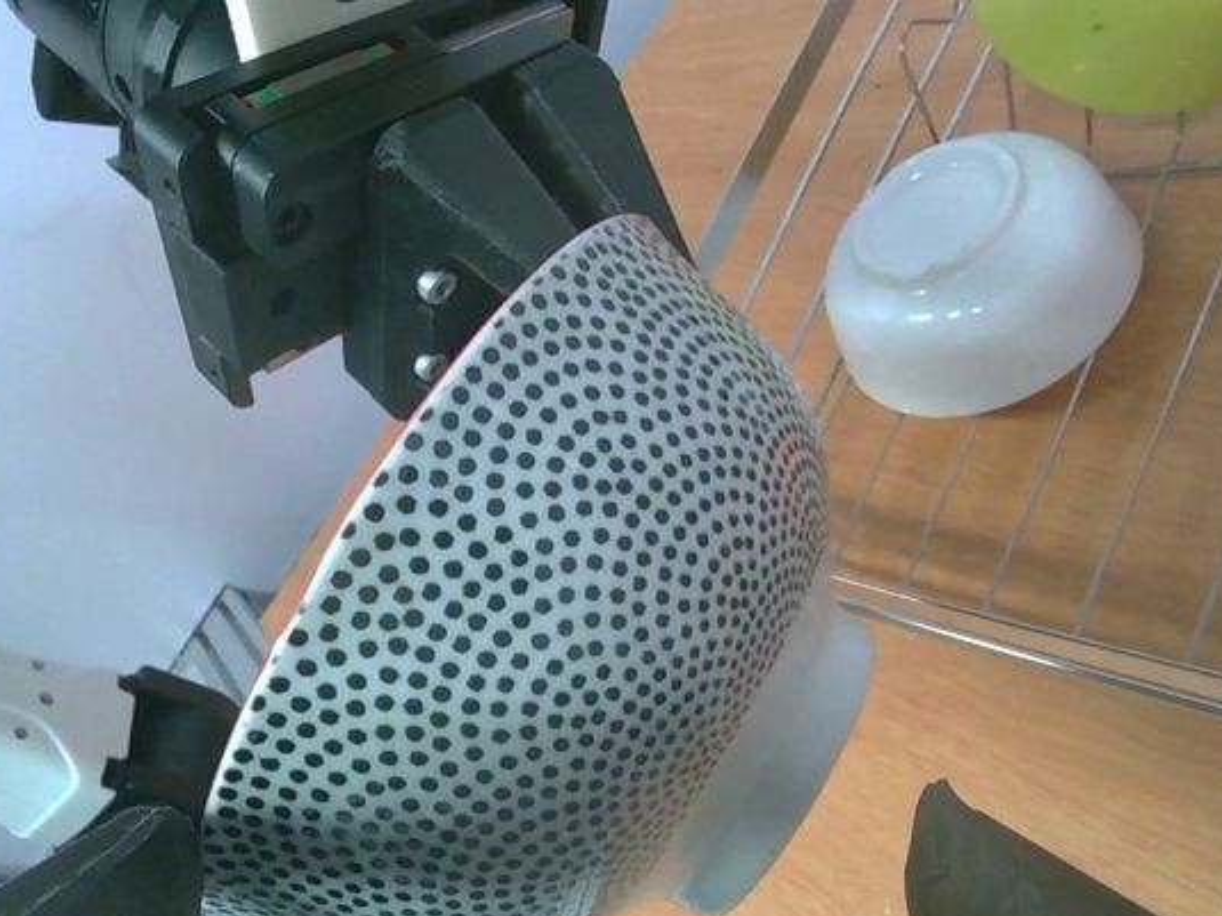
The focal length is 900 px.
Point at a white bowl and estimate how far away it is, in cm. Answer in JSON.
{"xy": [983, 268], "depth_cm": 29.8}
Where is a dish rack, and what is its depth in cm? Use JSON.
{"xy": [1090, 531], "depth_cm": 31.1}
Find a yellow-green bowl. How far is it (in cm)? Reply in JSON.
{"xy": [1106, 55], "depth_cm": 29.7}
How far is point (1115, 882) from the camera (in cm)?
26.1
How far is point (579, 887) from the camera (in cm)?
10.0
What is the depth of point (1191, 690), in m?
0.270
